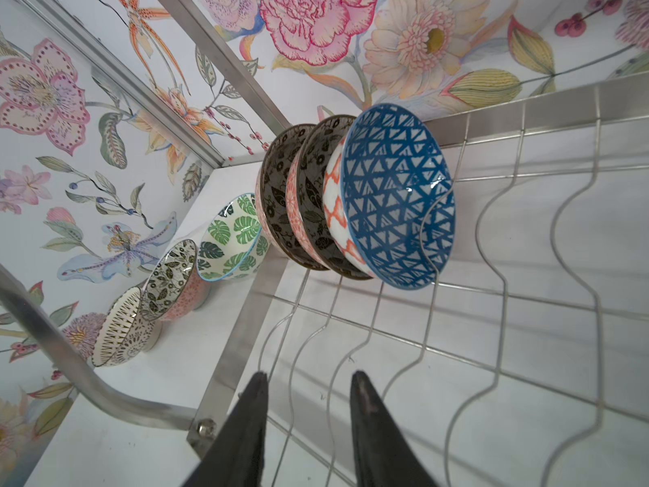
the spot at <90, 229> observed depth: 20.3 inches
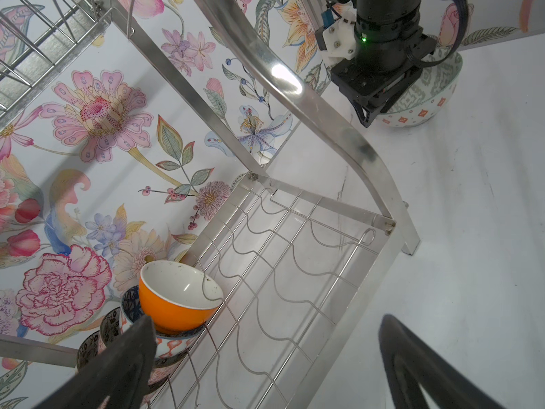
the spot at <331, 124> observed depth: 6.6 inches
